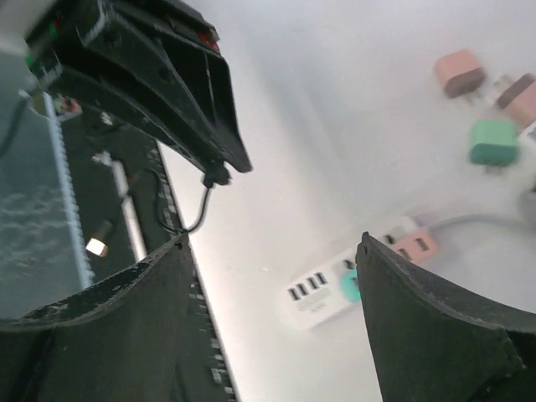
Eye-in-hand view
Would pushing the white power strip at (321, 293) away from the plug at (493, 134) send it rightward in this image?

no

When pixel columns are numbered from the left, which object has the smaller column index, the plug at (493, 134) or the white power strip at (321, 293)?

the white power strip

